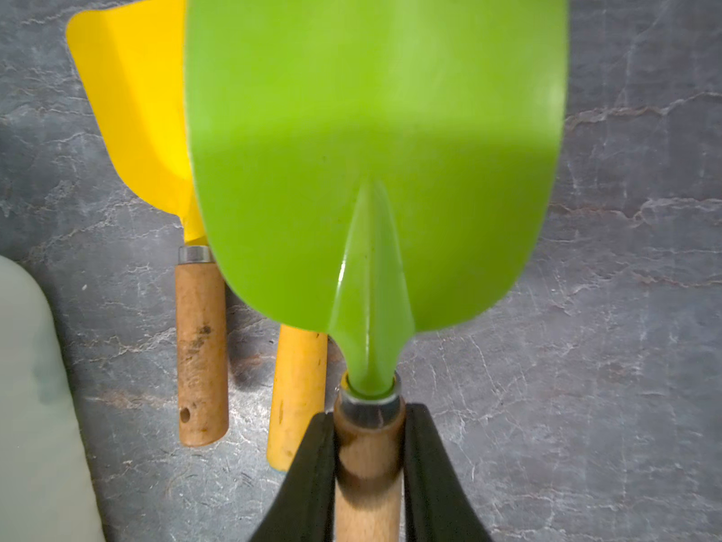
Prompt: Nearer to camera: the grey bench at pixel (644,329), or the point at (65,348)?
Response: grey bench at pixel (644,329)

Prompt: I'd like the distance from the camera to the point at (117,100). [mm]
Response: 143

Prompt: How far is the point at (602,235) from me, looking through this camera in mm?
Response: 134

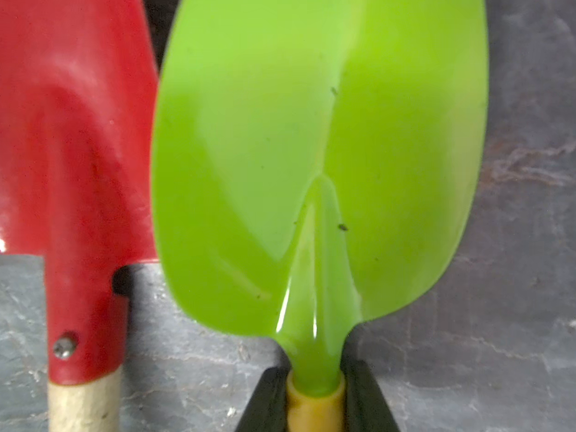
Prompt: Nearer to camera: the point at (353,338), or the green shovel at pixel (310,113)?
Response: green shovel at pixel (310,113)

Prompt: I'd like the distance from the camera to the point at (331,231). [mm]
Response: 76

Prompt: How far is the point at (43,182) from me, looking through this camera in mm?
Response: 86

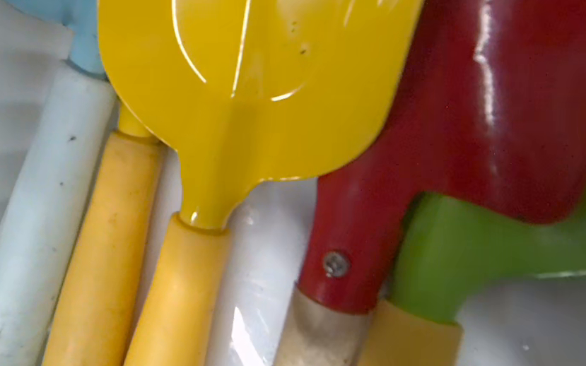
Prompt: Nearer to camera: the point at (256,364), or the point at (309,138)?
Response: point at (309,138)

Prompt: I'd like the distance from the camera to the point at (528,67). [mm]
Response: 97

Prompt: How far is the point at (259,353) from me, looking through this camera in mm?
Response: 145

